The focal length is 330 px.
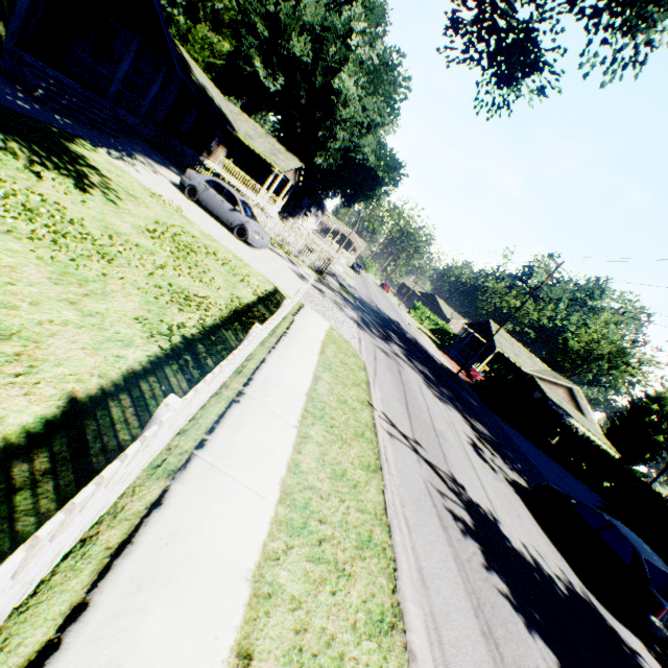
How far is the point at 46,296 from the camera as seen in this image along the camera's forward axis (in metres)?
4.53

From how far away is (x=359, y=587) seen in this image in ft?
12.7

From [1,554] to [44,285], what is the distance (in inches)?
146

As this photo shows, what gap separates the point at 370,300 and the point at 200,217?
22479 mm

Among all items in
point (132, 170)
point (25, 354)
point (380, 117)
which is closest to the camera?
point (25, 354)

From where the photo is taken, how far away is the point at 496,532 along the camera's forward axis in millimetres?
7910

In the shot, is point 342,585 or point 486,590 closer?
point 342,585

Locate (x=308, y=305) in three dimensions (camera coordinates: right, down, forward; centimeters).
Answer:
(-109, -123, 1427)

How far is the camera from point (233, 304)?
8.62m

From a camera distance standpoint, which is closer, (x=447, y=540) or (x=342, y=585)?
(x=342, y=585)

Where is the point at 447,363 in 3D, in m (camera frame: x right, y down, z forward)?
(11.31, 2.97, 33.34)

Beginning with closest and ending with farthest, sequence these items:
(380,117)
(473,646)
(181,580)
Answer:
1. (181,580)
2. (473,646)
3. (380,117)

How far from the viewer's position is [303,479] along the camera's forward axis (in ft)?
15.6

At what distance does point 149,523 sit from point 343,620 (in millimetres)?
2181

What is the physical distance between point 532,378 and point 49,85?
44568 mm

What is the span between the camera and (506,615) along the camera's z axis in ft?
18.1

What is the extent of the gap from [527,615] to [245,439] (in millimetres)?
5957

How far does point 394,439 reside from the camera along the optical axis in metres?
8.48

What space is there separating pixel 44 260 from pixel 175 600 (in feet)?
17.1

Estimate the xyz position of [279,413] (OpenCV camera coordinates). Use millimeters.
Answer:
(-945, 1377, 5762)

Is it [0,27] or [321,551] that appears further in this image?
[0,27]

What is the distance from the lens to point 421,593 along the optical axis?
4637 mm

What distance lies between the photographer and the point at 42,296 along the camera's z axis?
176 inches
